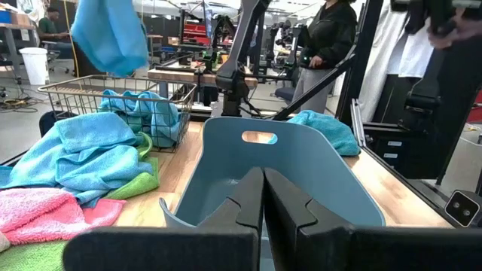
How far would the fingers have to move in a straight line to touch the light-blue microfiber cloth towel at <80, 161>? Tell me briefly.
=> 16.0 inches.
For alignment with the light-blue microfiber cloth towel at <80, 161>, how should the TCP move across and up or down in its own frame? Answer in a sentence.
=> The sideways and vertical offset from the gripper's axis to the light-blue microfiber cloth towel at <80, 161> is 11.0 inches left and 4.7 inches down.
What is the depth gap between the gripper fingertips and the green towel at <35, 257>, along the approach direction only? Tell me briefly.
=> Estimated 3.2 inches.
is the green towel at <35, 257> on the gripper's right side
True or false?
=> False
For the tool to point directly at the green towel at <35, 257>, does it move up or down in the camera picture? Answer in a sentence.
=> It has to go down to point at the green towel at <35, 257>.
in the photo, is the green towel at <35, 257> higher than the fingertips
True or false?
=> False.
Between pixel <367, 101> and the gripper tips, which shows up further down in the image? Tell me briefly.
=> In the image, the gripper tips appear further down.
